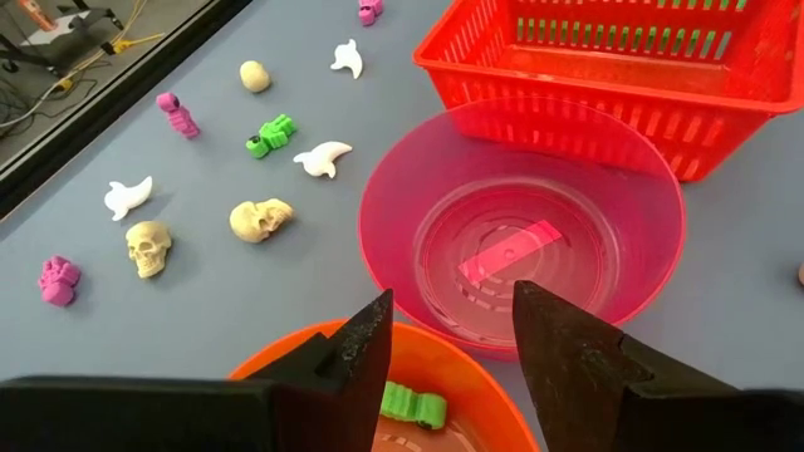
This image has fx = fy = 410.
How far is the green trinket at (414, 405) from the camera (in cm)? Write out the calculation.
Actual size ≈ 1.1 cm
Endpoints: (410, 421), (418, 392)
Size in pixels = √((418 - 410)² + (421 - 392)²) = 30 px
Distance = focal length · actual size / size in pixels = 410 · 1.1 / 30 = 15.0 cm
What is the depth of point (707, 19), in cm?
21.2
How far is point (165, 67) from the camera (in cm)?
36.9
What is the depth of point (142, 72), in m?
0.360
